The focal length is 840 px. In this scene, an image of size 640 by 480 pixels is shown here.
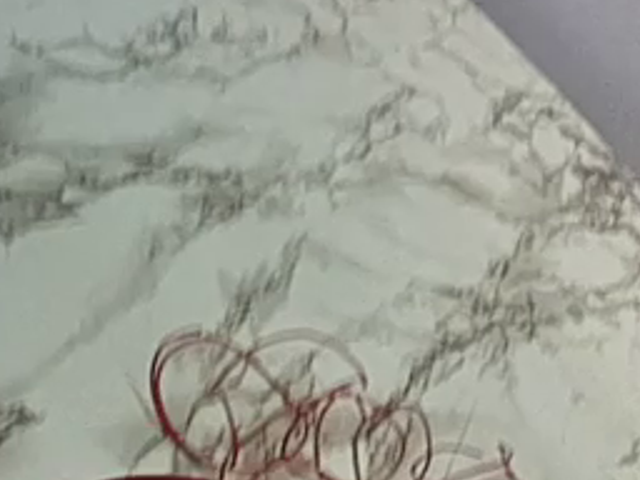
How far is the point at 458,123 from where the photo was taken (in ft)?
2.120

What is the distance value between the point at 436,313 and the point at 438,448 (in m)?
0.092

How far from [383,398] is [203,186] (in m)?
0.162

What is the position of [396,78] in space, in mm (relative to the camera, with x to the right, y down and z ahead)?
(61, -126, 652)

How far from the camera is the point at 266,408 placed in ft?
1.356

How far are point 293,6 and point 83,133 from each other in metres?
0.248

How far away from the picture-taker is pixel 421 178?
1.907 ft

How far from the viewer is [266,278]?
467 millimetres

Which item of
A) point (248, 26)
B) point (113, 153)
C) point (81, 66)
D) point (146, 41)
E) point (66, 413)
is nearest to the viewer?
point (66, 413)

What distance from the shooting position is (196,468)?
0.377m

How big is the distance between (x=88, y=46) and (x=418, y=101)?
254mm

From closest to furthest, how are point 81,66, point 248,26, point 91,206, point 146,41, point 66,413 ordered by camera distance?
point 66,413
point 91,206
point 81,66
point 146,41
point 248,26

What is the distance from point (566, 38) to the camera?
0.799 m

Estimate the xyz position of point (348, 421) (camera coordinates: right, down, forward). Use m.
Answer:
(0.016, 0.093, 0.429)

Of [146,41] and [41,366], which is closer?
[41,366]

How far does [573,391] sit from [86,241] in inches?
12.16

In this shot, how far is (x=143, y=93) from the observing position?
52.4 centimetres

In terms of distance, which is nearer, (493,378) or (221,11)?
(493,378)

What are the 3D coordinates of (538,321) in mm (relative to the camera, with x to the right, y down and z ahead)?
(144, 53, 540)

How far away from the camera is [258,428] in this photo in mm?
404

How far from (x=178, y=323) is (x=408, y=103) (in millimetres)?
291

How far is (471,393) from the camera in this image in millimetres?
476

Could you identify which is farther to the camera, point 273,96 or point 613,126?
point 613,126
